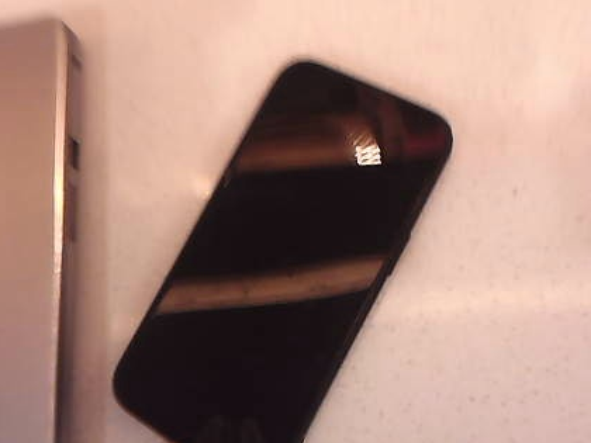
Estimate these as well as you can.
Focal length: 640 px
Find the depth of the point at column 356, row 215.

10 in.

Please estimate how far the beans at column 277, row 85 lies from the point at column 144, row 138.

Not in this picture.

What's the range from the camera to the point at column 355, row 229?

10 in.

